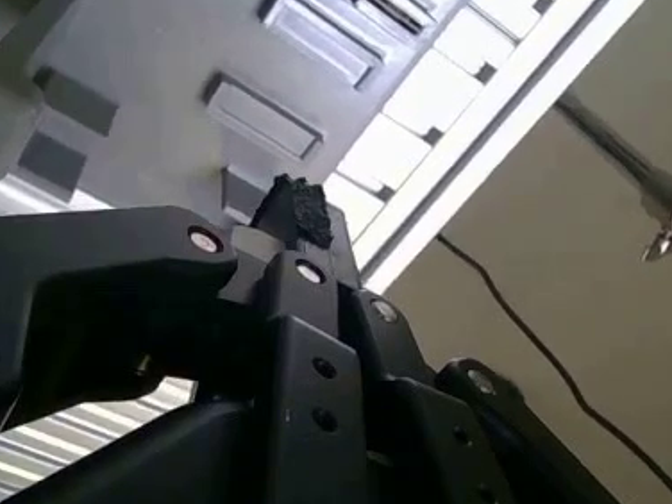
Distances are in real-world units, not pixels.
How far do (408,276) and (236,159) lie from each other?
3.529 ft

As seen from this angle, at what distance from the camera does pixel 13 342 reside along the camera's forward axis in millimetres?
73

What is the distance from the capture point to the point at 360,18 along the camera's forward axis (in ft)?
1.046

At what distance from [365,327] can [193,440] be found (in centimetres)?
4.2

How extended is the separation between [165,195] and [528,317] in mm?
1268

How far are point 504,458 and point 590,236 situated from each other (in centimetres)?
140.0

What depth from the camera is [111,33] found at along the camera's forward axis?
0.307 meters

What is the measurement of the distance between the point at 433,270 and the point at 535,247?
0.203 meters

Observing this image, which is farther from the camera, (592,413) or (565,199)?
(592,413)

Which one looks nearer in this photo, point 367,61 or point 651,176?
point 367,61

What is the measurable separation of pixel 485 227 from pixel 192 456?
1.327m

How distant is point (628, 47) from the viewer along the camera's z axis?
3.962 ft

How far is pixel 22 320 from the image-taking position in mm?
76

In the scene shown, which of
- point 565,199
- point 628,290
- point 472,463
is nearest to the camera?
point 472,463

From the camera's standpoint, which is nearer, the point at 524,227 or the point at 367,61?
the point at 367,61

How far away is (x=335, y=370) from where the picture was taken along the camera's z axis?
0.308 feet

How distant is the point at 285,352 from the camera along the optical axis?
3.60 inches

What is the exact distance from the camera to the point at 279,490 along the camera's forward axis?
0.070 metres

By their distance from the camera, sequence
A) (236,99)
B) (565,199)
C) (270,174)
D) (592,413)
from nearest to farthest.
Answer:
(236,99)
(270,174)
(565,199)
(592,413)

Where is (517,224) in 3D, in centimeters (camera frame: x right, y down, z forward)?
(34.2, -5.3, 137.5)

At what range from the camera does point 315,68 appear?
0.329 metres

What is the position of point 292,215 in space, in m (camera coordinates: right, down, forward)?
(-0.009, -0.007, 0.140)

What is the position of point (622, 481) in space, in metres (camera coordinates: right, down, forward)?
(0.747, 0.601, 1.906)
